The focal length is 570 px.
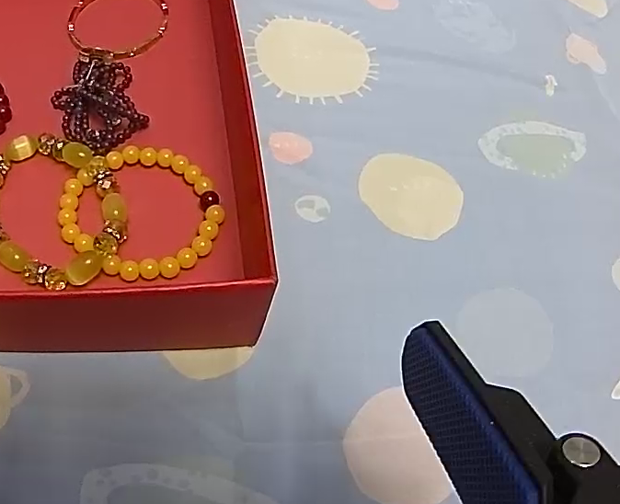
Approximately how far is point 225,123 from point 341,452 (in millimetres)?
147

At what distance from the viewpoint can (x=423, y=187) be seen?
0.820 ft

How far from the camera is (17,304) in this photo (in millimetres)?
145

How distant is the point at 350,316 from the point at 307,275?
23 millimetres

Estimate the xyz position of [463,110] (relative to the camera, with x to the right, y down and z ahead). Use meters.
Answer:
(0.081, -0.069, 0.280)

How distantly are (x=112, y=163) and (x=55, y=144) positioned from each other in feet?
0.086

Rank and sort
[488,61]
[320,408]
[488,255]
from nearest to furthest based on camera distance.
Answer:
[320,408] < [488,255] < [488,61]

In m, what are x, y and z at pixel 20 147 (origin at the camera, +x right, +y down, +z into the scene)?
(-0.121, -0.043, 0.215)

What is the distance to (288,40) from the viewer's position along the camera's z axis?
28.5cm

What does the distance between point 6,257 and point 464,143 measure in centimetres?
21.1

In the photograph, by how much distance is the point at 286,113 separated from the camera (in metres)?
0.258

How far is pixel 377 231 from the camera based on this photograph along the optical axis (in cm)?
23.4

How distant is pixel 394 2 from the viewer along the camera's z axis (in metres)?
0.321

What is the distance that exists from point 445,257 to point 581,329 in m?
0.071

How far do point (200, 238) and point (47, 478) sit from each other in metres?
0.103

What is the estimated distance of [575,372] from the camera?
21.7 centimetres

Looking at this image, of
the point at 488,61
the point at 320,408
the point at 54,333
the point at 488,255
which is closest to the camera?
the point at 54,333

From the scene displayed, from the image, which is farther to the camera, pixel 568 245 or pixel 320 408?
pixel 568 245

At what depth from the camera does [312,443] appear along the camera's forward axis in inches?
7.34

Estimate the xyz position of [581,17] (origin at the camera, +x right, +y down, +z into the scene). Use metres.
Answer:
(0.207, -0.157, 0.357)

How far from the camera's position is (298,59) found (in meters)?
0.279

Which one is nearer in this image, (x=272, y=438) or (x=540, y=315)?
(x=272, y=438)
